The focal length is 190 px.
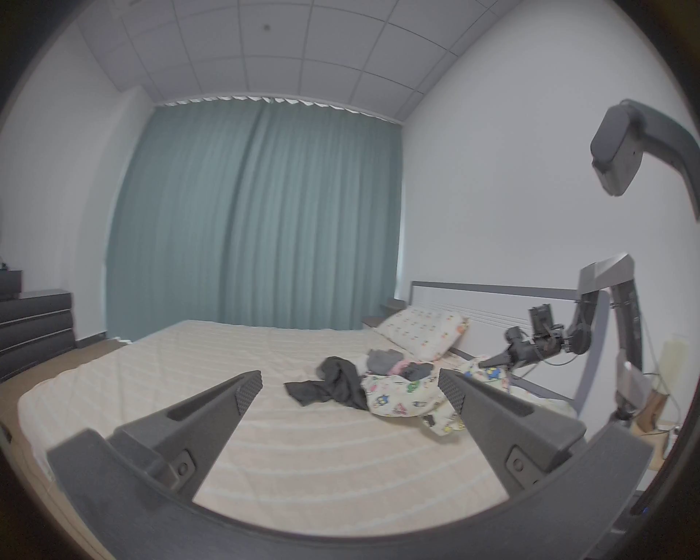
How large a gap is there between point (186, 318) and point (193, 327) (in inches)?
20.86

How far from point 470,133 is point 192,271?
8.559ft

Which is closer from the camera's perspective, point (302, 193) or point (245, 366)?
point (245, 366)

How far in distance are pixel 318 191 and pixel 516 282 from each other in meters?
1.785

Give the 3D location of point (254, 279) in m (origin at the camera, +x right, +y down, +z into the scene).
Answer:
(-0.868, 0.004, 1.639)

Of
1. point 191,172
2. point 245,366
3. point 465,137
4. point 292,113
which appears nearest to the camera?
point 245,366

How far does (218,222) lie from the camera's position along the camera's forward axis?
5.001ft

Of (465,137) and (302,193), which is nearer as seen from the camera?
(465,137)

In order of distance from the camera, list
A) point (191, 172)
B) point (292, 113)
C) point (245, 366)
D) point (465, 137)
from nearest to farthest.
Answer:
point (245, 366), point (465, 137), point (191, 172), point (292, 113)

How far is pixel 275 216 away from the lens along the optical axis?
1.679 m

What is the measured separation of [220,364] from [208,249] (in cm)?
124.7

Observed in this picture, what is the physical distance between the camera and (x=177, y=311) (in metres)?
1.423

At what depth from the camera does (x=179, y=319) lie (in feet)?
4.689

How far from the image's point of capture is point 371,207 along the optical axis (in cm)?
194.6

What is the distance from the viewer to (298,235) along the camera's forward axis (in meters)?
1.746

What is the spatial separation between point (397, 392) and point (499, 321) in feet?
2.395

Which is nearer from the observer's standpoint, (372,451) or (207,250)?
(372,451)

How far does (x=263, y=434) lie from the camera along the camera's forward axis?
39.7cm

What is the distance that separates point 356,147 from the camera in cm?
188.5

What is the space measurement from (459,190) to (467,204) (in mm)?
157

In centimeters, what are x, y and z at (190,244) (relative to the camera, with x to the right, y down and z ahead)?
(-149.8, -33.5, 145.5)

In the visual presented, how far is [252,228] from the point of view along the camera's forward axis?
1625mm

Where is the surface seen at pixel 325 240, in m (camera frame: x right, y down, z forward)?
(-0.225, -0.377, 1.816)
